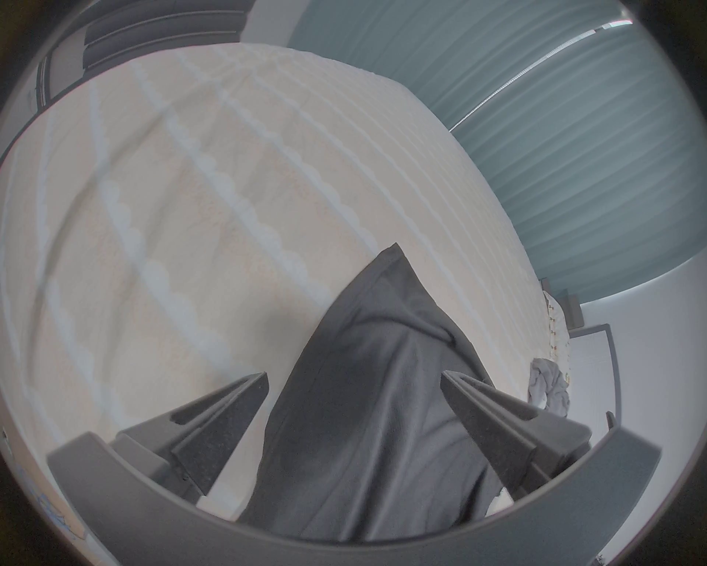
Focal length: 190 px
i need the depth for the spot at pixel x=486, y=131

81.7 centimetres

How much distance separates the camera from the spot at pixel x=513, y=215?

102.6 centimetres

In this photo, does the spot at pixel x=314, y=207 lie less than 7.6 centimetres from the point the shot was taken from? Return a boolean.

false

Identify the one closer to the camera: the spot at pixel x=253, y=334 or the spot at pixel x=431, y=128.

the spot at pixel x=253, y=334

